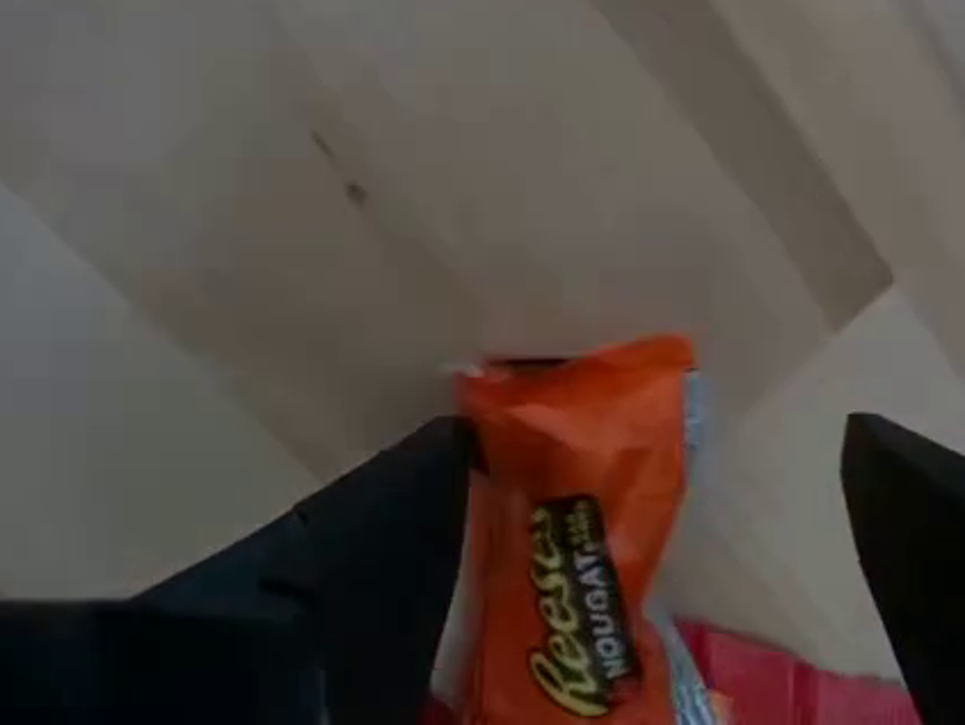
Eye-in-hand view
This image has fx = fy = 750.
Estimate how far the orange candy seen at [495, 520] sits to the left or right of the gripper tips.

Left 21mm

